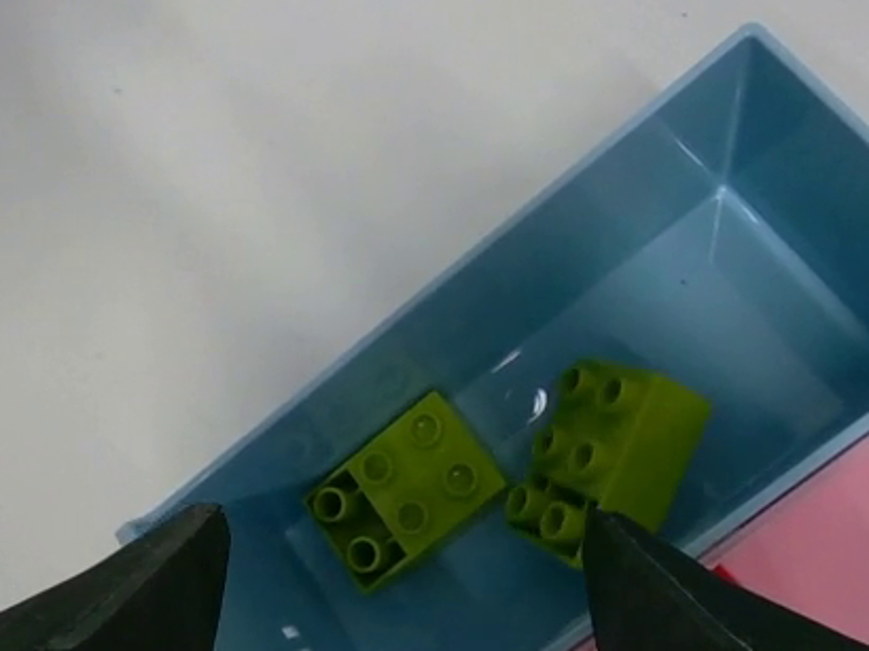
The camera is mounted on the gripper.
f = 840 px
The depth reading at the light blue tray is 22 cm.
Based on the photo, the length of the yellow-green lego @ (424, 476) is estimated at 5 cm.
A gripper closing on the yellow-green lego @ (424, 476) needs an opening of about 3 cm.
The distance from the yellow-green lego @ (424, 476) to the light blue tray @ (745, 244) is 10 cm.
